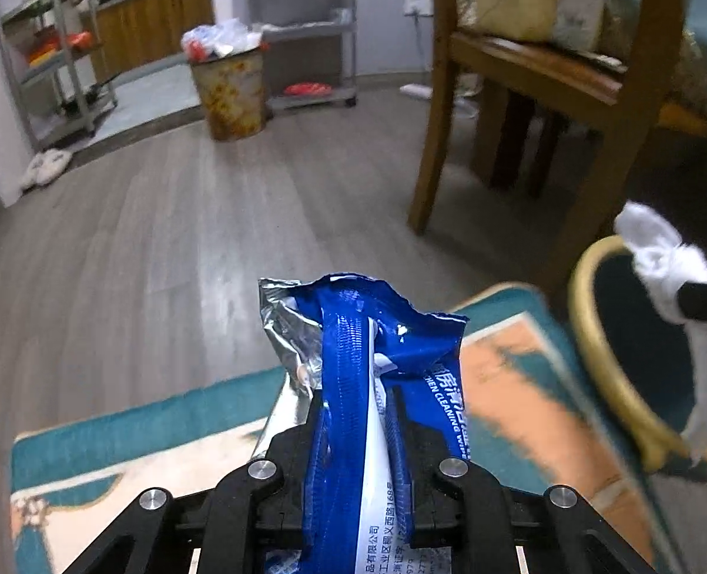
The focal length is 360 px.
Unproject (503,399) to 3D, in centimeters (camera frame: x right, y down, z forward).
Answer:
(10.9, 8.1, 23.7)

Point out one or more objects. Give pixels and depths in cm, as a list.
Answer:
- full patterned bin [232,93]: 93.4 cm
- wooden chair [535,70]: 32.0 cm
- tissue [665,257]: 13.9 cm

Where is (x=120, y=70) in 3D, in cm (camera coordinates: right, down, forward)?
(-191.1, -182.1, 211.5)

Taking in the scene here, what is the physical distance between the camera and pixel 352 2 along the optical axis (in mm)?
955

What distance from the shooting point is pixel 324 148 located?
985mm

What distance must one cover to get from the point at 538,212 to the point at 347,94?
815 millimetres

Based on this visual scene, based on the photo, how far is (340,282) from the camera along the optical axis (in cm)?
15.3

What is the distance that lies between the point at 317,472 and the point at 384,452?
0.095ft

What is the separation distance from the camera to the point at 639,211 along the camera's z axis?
0.482 feet

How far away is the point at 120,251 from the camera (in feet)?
2.38

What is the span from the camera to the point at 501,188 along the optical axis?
845 mm

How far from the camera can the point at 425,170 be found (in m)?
0.63

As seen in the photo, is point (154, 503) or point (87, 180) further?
point (87, 180)

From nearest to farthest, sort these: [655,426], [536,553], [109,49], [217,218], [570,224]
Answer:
[536,553]
[655,426]
[570,224]
[217,218]
[109,49]

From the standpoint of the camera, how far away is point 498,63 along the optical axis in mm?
366

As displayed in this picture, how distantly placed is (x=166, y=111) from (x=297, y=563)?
5.962 feet

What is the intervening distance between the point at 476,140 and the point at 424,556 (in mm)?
905

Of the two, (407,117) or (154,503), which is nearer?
(154,503)
